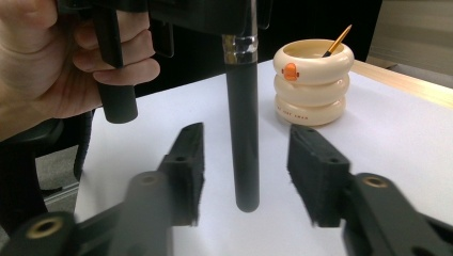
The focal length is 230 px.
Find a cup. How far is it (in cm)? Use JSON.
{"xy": [312, 76], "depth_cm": 28.1}
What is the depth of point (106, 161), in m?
0.336
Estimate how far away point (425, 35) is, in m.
1.220
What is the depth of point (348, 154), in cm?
27.8
